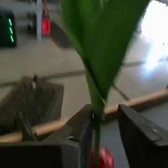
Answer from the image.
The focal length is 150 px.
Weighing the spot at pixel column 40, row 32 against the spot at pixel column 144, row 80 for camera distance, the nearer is the spot at pixel column 144, row 80.
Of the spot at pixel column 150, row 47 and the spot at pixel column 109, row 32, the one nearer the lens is the spot at pixel column 109, row 32.
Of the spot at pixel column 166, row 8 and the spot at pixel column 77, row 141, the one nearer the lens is the spot at pixel column 77, row 141.
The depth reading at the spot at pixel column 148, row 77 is 7.9 ft.
